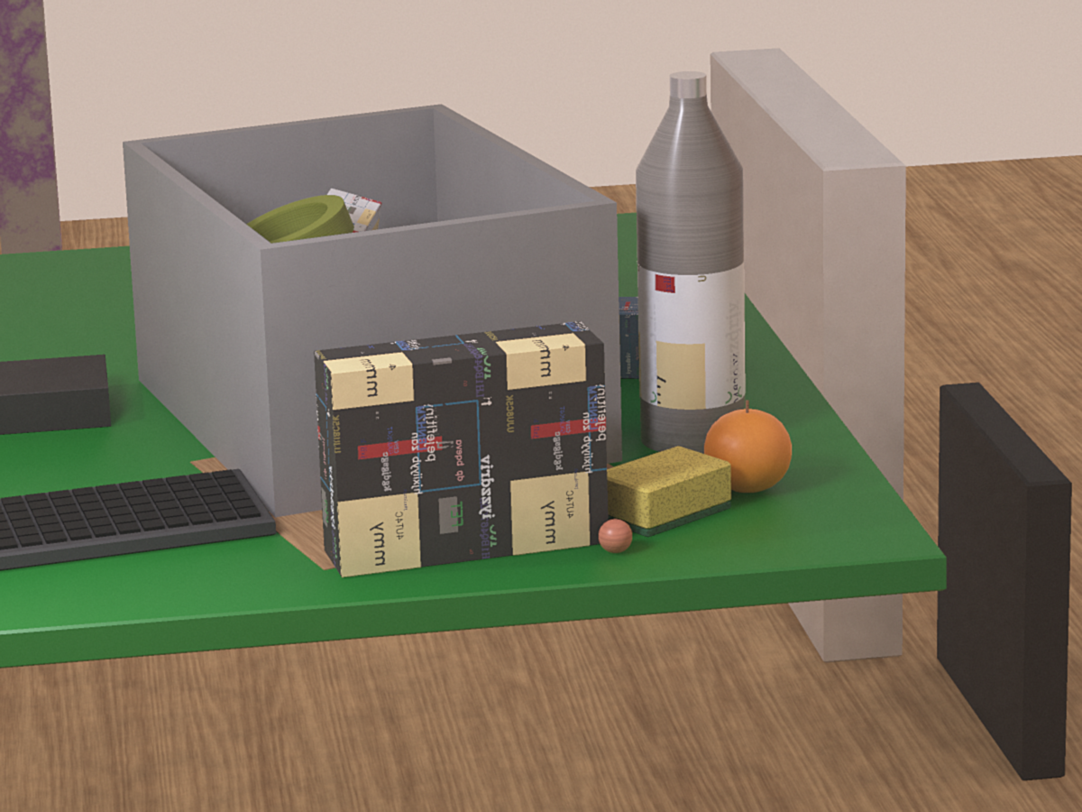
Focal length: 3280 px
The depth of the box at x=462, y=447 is 2.5 m.
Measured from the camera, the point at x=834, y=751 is 4.4 m away.
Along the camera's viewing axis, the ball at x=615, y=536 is 2.5 m out.
